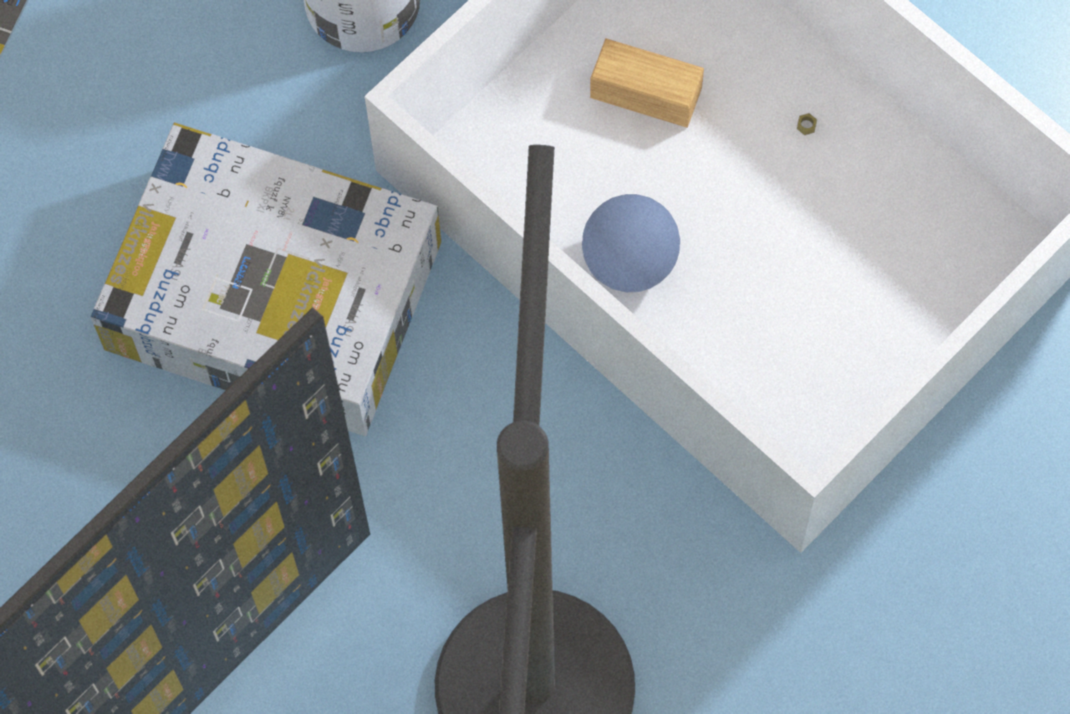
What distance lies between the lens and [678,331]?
204.2 cm

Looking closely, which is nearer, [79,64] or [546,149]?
[546,149]

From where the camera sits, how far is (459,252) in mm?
2067

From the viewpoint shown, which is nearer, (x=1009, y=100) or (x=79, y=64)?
(x=1009, y=100)

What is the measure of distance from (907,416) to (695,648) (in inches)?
8.12

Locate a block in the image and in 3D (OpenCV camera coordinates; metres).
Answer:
(646, 83), at (0.077, -0.189, 2.069)

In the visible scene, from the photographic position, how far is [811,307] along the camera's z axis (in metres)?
2.047

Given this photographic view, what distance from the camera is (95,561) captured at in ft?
5.006

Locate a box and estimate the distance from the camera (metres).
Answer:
(263, 266), 1.996 metres

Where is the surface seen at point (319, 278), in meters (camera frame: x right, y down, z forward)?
(-0.143, -0.052, 1.992)

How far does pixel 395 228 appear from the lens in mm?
2004

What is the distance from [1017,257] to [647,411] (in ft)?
0.915

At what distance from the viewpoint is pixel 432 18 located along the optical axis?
2130 millimetres

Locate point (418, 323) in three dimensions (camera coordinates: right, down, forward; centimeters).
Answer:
(-8.0, -2.3, 204.9)

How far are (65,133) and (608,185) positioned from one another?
383 mm

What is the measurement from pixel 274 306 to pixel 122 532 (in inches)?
18.72

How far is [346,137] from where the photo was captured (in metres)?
2.099

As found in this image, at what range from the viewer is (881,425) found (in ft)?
6.209

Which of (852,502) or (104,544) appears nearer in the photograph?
(104,544)
